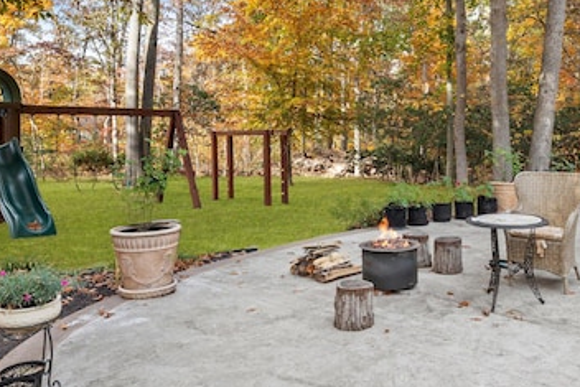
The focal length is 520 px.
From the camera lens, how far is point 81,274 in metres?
5.76

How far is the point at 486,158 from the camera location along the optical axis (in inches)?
533

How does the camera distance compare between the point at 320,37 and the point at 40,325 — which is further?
the point at 320,37

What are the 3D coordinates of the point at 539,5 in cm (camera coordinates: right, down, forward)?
(673, -507, 1294)

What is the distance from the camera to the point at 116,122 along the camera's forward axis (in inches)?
889

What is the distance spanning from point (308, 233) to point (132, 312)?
142 inches

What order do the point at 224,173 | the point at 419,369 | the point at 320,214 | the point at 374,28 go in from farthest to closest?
the point at 224,173
the point at 374,28
the point at 320,214
the point at 419,369

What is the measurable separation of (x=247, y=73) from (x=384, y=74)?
17.0 ft

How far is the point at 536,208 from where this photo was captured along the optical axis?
5164mm

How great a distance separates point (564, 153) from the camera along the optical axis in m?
13.5

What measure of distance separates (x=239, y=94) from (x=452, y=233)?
45.5 ft

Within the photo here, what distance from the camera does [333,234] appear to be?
24.4 ft

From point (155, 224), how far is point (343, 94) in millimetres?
12798

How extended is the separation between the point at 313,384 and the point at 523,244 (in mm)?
2597

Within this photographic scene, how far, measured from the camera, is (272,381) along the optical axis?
3114 millimetres

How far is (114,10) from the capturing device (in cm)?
1994

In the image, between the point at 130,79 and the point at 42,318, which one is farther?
the point at 130,79

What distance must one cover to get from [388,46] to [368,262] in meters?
11.1

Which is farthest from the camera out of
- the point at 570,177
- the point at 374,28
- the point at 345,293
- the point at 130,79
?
the point at 374,28

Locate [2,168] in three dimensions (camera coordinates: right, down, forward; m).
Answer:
(-3.00, -0.29, 6.13)

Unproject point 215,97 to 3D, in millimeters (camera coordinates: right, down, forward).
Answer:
(-2733, -3658, 20286)

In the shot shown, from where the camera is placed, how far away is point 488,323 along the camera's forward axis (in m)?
3.80
